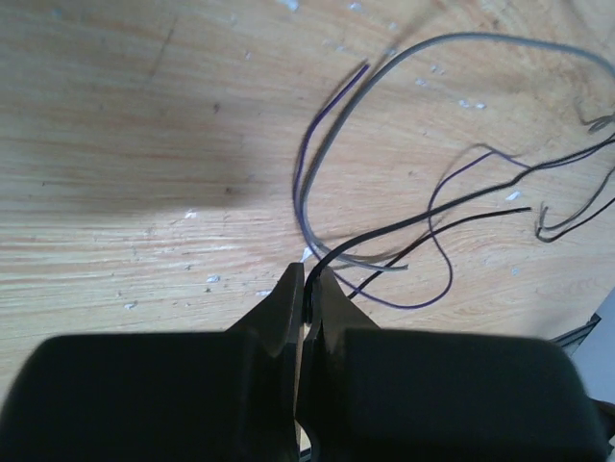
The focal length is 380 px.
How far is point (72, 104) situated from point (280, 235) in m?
0.10

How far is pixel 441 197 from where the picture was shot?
23.6cm

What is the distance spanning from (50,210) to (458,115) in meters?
0.19

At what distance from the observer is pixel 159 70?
0.12 m

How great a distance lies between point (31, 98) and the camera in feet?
0.34

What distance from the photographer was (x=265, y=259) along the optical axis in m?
0.18

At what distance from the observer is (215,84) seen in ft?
0.42

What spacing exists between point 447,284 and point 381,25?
215 mm

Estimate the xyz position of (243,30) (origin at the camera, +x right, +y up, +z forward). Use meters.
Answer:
(-0.021, 0.067, 0.124)

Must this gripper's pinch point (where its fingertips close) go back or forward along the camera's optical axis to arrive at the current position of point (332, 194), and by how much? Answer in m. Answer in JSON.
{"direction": "forward", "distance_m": 0.034}

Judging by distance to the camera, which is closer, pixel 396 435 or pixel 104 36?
pixel 396 435

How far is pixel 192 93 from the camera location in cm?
12.6

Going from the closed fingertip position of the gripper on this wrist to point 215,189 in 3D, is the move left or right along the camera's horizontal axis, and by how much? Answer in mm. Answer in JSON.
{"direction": "left", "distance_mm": 30}

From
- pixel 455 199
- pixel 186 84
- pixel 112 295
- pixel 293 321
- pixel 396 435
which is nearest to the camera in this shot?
pixel 396 435

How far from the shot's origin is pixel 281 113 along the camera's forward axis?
147mm

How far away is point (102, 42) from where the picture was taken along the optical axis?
0.11 metres

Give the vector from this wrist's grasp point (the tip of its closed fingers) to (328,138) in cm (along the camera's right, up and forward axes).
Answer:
(1.5, 5.9, 1.6)

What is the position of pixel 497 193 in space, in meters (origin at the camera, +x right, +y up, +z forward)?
(0.137, 0.027, 0.270)

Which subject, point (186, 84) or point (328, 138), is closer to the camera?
point (186, 84)

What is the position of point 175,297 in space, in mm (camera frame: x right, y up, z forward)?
(-59, -29, 167)

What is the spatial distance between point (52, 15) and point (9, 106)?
0.089 feet

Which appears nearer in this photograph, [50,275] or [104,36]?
[104,36]

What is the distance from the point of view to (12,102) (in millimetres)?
102

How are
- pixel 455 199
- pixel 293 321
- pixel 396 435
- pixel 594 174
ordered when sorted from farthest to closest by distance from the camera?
1. pixel 594 174
2. pixel 455 199
3. pixel 293 321
4. pixel 396 435

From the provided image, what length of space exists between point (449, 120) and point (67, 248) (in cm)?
18.7

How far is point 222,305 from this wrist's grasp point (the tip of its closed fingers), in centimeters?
5.3

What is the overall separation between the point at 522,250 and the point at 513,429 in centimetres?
37.2
